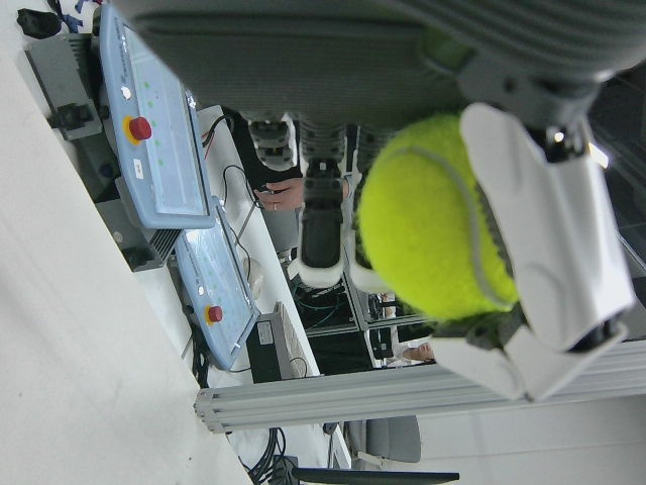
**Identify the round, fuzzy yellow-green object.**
It is a tennis ball.

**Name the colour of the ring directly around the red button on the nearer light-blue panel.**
Yellow

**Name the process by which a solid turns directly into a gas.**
Sublimation

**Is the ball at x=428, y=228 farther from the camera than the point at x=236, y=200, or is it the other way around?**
The point at x=236, y=200 is farther.

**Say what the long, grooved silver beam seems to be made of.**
Metal, probably aluminium

